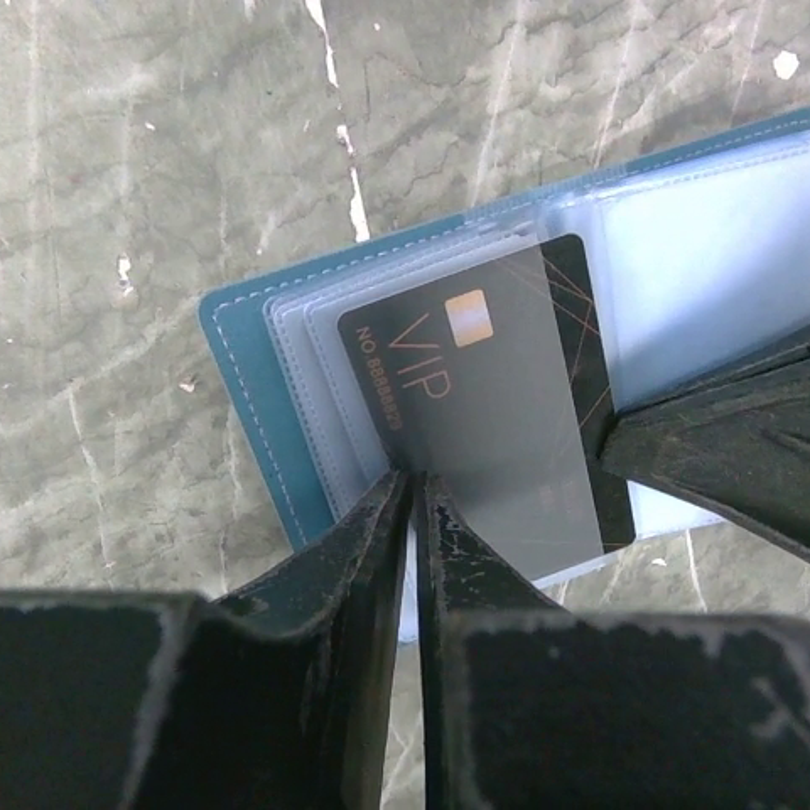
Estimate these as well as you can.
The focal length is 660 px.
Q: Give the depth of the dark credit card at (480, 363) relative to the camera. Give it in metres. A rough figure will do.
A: 0.14
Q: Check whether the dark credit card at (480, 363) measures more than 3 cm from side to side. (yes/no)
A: Yes.
